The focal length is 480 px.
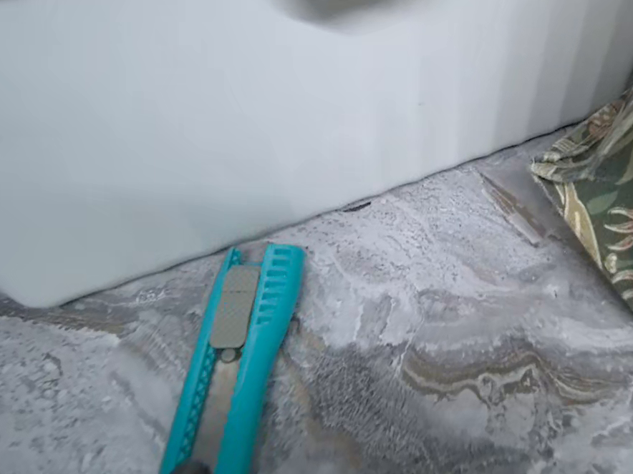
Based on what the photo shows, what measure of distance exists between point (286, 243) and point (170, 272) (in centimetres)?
4.9

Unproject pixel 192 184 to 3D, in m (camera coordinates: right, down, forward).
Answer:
(-0.042, -0.019, 0.197)

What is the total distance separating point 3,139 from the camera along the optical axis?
0.167 m

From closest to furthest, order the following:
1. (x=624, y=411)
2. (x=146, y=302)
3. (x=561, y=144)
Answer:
(x=624, y=411) < (x=561, y=144) < (x=146, y=302)

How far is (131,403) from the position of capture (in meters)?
0.196

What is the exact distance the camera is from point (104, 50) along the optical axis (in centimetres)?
15.3

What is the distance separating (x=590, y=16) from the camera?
182 mm

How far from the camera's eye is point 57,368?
213 mm

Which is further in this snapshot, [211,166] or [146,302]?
[146,302]

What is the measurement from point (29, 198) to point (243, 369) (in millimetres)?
85

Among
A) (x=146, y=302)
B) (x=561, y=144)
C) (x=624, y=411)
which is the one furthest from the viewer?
(x=146, y=302)

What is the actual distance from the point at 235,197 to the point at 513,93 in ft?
0.419

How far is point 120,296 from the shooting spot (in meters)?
0.229

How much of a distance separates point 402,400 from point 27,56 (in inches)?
5.71

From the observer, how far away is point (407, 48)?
0.173 meters

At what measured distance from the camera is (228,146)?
0.187 meters

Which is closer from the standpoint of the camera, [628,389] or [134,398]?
[628,389]

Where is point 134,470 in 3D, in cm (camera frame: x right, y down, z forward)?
(-5.6, 7.2, 18.1)

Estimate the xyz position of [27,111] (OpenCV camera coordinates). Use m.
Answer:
(-0.077, -0.033, 0.162)

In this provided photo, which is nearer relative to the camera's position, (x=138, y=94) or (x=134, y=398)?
(x=138, y=94)

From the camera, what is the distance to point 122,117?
169 millimetres

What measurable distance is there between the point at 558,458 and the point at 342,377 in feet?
0.264

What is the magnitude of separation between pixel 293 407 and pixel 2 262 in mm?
111
